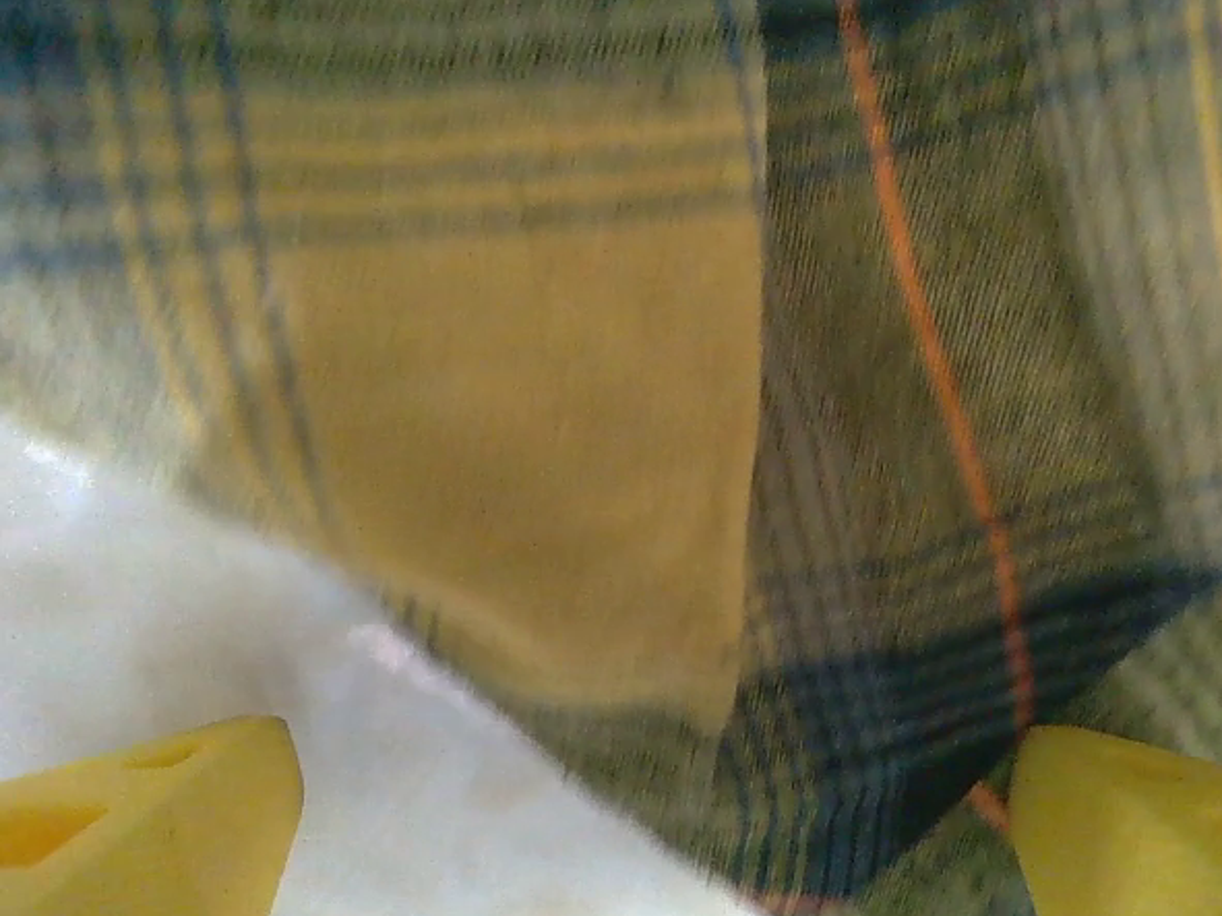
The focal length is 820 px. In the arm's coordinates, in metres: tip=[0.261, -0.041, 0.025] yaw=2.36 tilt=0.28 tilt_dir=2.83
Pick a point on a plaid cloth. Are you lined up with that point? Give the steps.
Plaid cloth: pixel (1030, 185)
Going straight down, the gripper lands at: (654, 762)
Error right in the image ≈ 0.033 m
Error up in the image ≈ 0.064 m
Image right, in the arm's axes = (cos(yaw), sin(yaw)) = (cos(2.36), sin(2.36)) = (-0.710, 0.704)
Image up, in the arm's axes = (-sin(yaw), cos(yaw)) = (-0.704, -0.710)
Move = error right * image right + error up * image up = 0.033 * (-0.710, 0.704) + 0.064 * (-0.704, -0.710) = (-0.068, -0.022) m
Target = tip + move = (0.261, -0.041) + (-0.068, -0.022) = (0.193, -0.063) m
Distance to move = sqrt((-0.068)^2 + (-0.022)^2) = 0.071 m
Lined up (within 0.02 m)? 0.071 >= 0.02, so no
